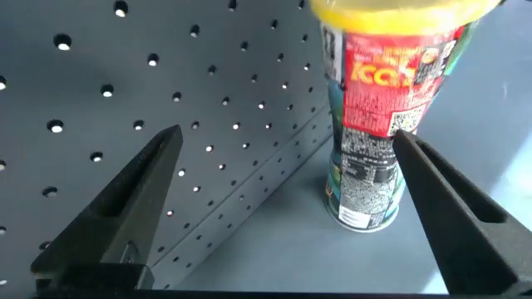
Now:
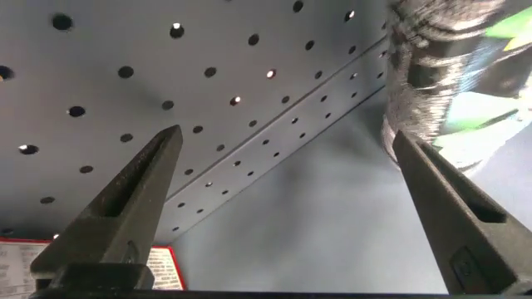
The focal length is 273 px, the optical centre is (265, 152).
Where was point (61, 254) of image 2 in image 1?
on the gripper
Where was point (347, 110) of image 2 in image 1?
[294, 168]
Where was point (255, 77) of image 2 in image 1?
[235, 150]
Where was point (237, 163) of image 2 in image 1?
[220, 216]
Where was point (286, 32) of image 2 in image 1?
[254, 121]
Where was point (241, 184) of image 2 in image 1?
[222, 235]
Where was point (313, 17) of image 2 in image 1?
[269, 111]
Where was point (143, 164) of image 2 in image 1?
on the gripper
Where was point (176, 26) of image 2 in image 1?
hidden
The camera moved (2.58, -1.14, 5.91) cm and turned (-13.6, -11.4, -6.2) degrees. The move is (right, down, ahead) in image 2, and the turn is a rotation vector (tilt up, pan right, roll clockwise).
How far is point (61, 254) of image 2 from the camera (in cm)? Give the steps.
Match in image 1: it moves with the camera, so can't triangulate
Depth ≈ 6.7 cm
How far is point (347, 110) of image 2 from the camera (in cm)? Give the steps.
Match in image 1: (294, 168)
Lens distortion: small
Without the rotation = (294, 168) rotated by (13.6, 11.4, 6.2) degrees = (353, 108)
Disparity in x = 353 - 347 = 6 px, too small to triangulate
Depth ≈ 21.2 cm
